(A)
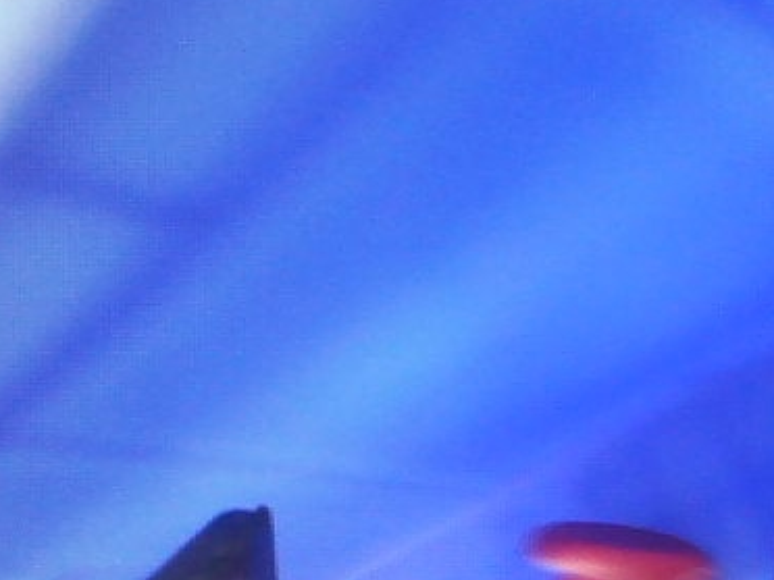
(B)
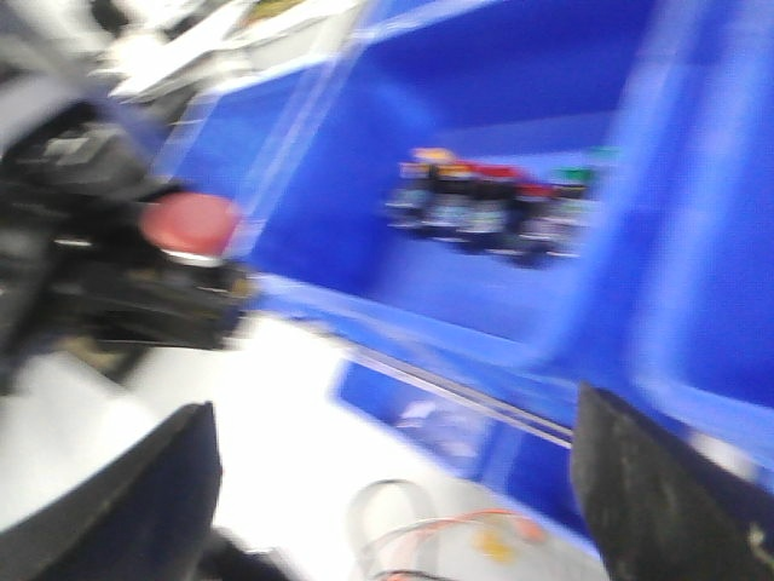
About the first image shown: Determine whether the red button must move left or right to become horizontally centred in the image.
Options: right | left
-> left
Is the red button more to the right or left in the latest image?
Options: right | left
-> left
